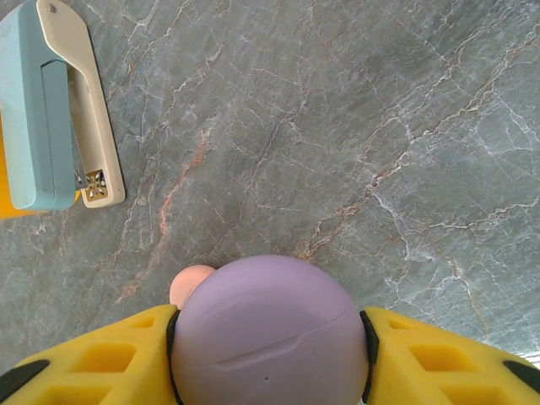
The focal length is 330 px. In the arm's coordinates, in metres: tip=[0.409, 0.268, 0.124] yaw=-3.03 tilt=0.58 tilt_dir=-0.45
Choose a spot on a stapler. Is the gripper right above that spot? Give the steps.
Stapler: pixel (51, 110)
Going straight down, the gripper lands at: (274, 323)
Offset right in the image ≈ -0.203 m
Offset up in the image ≈ 0.075 m
Image right, in the arm's axes = (cos(yaw), sin(yaw)) = (cos(-3.03), sin(-3.03)) = (-0.994, -0.111)
Image up, in the arm's axes = (-sin(yaw), cos(yaw)) = (0.111, -0.994)
Move = offset right · image right + offset up · image up = -0.203 · (-0.994, -0.111) + 0.075 · (0.111, -0.994) = (0.210, -0.052) m
New position = tip + move = (0.409, 0.268) + (0.210, -0.052) = (0.619, 0.216) m
Distance to move = √(0.210² + (-0.052)²) = 0.216 m
Lined up (within 0.02 m)? 0.216 ≥ 0.02, so no
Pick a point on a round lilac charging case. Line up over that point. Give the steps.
Round lilac charging case: pixel (270, 337)
Going straight down, the gripper lands at: (274, 323)
Offset right in the image ≈ 0.008 m
Offset up in the image ≈ 0.007 m, ignoring height (the point only appears below the landing spot because of the viewpoint)
Image right, in the arm's axes = (cos(yaw), sin(yaw)) = (cos(-3.03), sin(-3.03)) = (-0.994, -0.111)
Image up, in the arm's axes = (-sin(yaw), cos(yaw)) = (0.111, -0.994)
Move = offset right · image right + offset up · image up = 0.008 · (-0.994, -0.111) + 0.007 · (0.111, -0.994) = (-0.007, -0.008) m
New position = tip + move = (0.409, 0.268) + (-0.007, -0.008) = (0.402, 0.260) m
Distance to move = √((-0.007)² + (-0.008)²) = 0.011 m
Lined up before the move (within 0.02 m)? 0.011 < 0.02, so yes
